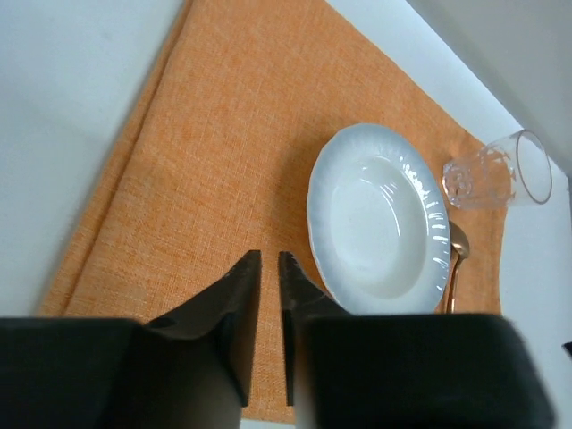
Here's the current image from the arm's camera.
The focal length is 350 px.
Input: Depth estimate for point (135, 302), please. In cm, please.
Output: 20 cm.
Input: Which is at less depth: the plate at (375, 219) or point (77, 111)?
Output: Point (77, 111).
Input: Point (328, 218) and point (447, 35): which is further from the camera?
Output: Point (447, 35).
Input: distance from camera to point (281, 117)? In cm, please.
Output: 29 cm.
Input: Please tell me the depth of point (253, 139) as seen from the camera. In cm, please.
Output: 27 cm.
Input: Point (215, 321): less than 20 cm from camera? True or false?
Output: True.
